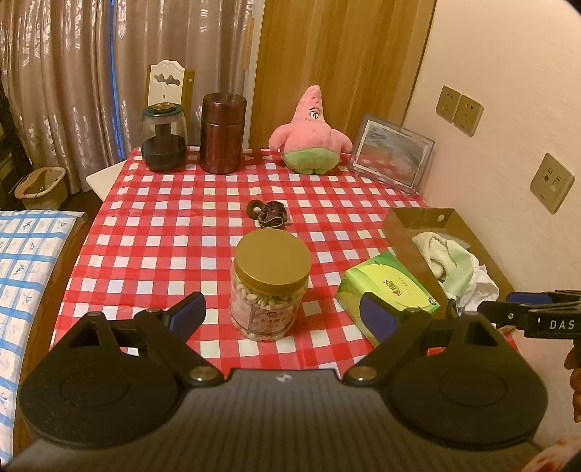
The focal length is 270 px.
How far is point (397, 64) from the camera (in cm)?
65.8
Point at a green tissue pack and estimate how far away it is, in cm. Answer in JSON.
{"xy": [382, 276], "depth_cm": 37.3}
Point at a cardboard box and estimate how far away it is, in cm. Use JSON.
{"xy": [418, 218], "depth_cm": 58.3}
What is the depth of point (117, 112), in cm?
134.4
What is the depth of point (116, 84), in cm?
121.7
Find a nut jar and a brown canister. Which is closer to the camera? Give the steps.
Nut jar: pixel (271, 266), depth: about 30.5 cm
Brown canister: pixel (222, 110), depth: about 56.8 cm
Depths: 30.5 < 56.8
Closer to the camera: nut jar
